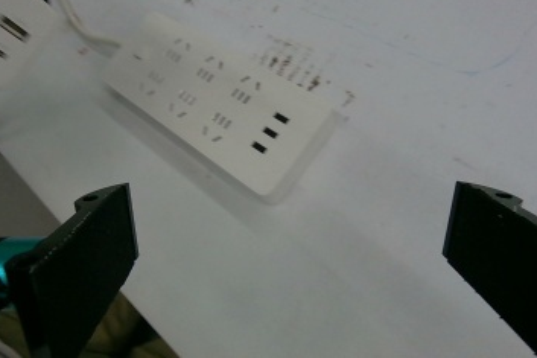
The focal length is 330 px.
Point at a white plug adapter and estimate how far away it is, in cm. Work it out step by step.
Position in the image: (257, 125)
Opposite edges: (188, 144), (247, 59)
Apparent size = sqrt((247 - 188)**2 + (144 - 59)**2) = 103 px
True size ~ 8.6 cm
Distance from the camera = focal length * true size / apparent size = 330 * 8.6 / 103 = 27.6 cm
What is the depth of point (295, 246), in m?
0.247
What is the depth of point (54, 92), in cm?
36.9
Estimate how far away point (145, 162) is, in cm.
30.6
